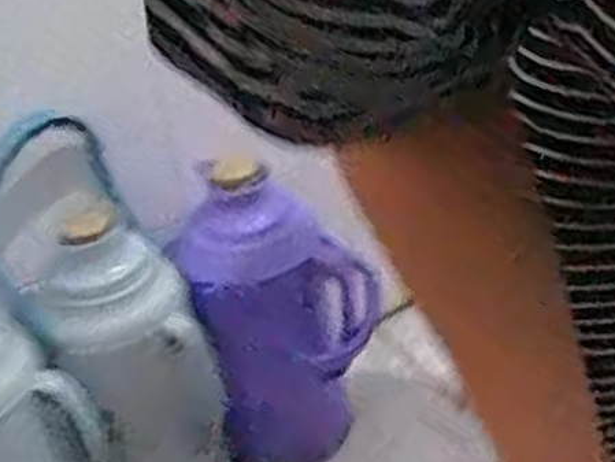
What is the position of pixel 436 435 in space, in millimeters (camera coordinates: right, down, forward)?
(150, 237, 1083)

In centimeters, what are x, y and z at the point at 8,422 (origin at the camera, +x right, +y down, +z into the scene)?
(-26.6, 17.2, 86.8)

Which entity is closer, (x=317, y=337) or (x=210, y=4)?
(x=210, y=4)

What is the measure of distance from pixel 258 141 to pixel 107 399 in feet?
0.961

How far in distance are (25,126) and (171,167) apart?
147 mm

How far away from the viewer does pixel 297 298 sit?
0.973m

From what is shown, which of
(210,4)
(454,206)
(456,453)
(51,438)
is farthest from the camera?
(456,453)

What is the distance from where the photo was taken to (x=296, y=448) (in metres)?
1.084

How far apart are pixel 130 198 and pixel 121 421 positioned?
0.729 ft

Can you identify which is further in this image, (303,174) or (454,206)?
(303,174)

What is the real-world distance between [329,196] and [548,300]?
43.9cm

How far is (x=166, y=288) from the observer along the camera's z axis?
0.924 m

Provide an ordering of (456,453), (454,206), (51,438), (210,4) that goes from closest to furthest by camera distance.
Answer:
(210,4) → (454,206) → (51,438) → (456,453)

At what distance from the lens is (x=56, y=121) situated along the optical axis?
87.5 centimetres

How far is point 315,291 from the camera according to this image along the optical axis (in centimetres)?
97.9

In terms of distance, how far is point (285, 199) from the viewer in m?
0.965

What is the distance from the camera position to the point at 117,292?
0.909 meters

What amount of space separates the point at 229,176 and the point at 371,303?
0.664 ft

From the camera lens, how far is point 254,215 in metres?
0.955

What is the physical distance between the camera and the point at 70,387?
35.30 inches

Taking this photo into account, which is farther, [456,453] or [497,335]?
[456,453]

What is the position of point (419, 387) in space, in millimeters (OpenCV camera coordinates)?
(137, 190, 1134)

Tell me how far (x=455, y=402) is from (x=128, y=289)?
1.388ft
